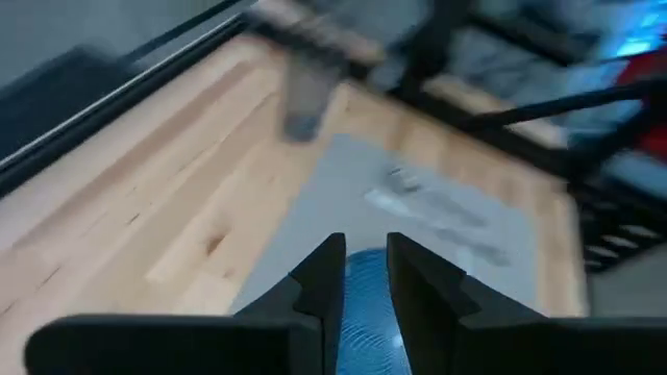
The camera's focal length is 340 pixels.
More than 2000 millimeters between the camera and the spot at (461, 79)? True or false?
false
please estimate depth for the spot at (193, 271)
38.8 centimeters
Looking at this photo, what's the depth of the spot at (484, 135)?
71.2 centimeters
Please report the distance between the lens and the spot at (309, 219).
47.5 centimeters
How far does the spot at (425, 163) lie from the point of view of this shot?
62.0 centimeters
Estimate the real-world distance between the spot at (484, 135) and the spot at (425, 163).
18.7 centimeters
